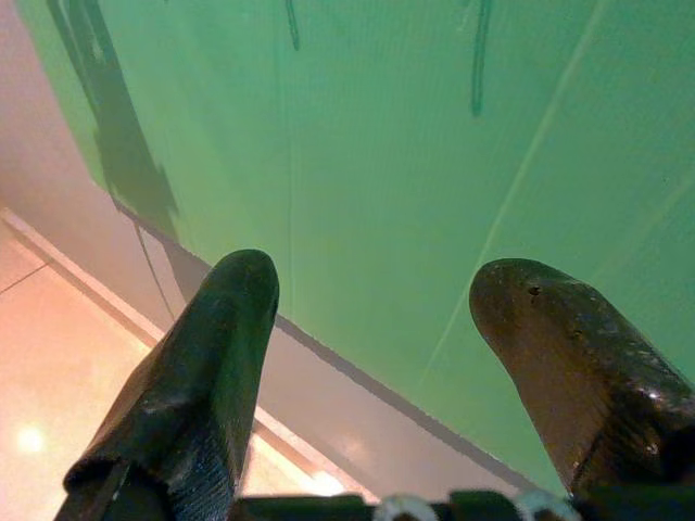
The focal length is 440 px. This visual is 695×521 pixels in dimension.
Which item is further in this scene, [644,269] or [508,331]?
[644,269]

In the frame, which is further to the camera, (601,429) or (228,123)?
(228,123)

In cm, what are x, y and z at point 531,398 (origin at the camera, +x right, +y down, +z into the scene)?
(3.7, 2.7, 8.0)

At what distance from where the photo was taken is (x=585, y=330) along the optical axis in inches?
2.61

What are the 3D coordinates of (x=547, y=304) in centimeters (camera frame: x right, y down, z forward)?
(3.7, 0.9, 7.4)

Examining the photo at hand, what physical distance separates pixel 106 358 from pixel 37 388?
12.8 centimetres

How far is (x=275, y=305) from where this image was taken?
0.10 metres

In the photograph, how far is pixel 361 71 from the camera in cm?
19.5

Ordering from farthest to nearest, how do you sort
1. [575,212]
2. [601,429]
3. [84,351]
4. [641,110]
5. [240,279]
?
[84,351] > [575,212] > [641,110] > [240,279] > [601,429]

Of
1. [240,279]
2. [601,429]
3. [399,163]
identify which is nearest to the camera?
[601,429]

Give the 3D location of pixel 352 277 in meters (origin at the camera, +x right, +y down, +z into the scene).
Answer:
(0.011, 0.016, 0.284)

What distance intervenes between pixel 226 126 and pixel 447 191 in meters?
0.15

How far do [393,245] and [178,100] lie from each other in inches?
6.86

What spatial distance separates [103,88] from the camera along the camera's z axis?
0.35 metres

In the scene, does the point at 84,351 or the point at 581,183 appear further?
the point at 84,351

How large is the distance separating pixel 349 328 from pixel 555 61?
227 mm

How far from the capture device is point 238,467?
0.240ft

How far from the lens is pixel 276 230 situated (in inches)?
12.15

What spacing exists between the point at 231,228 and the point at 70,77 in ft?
0.64

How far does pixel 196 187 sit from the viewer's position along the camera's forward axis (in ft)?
1.14

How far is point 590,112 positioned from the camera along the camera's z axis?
0.14 m

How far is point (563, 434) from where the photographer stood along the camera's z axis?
2.78 inches

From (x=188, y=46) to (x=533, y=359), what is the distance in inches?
10.03
